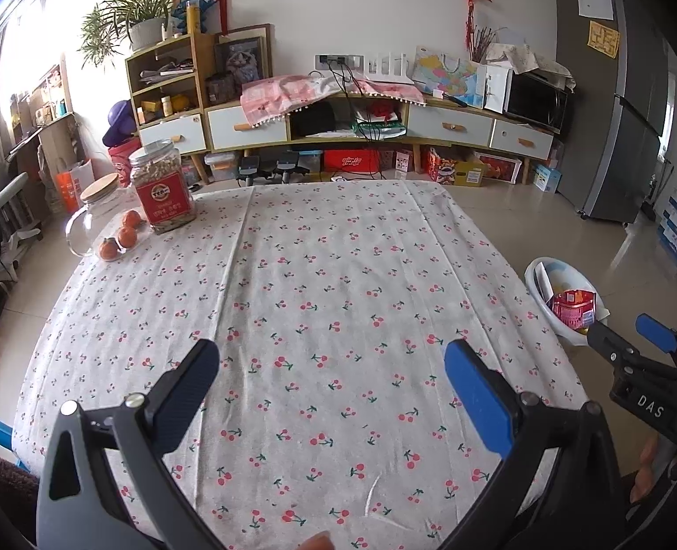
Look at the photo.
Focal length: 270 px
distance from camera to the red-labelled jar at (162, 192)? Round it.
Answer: 0.36 m.
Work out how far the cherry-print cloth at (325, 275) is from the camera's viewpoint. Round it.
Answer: 0.34 m.
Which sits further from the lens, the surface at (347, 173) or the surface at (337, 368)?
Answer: The surface at (347, 173).
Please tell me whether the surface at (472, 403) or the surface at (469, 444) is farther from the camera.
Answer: The surface at (469, 444).
